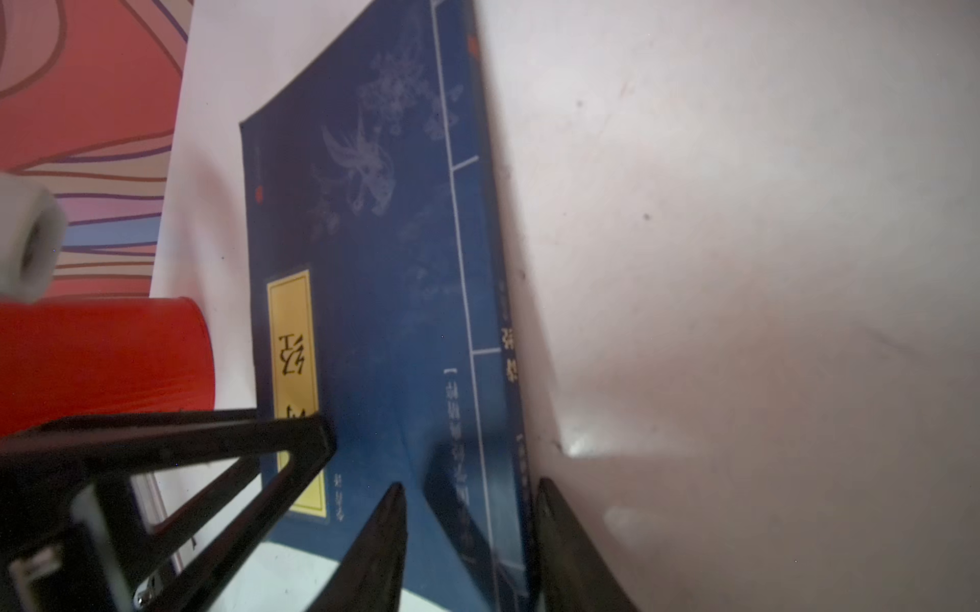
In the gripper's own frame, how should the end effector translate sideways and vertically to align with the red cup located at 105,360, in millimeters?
207 mm to the left, 23 mm down

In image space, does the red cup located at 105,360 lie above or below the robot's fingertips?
Above

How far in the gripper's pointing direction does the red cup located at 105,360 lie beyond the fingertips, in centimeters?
Around 9.3 cm

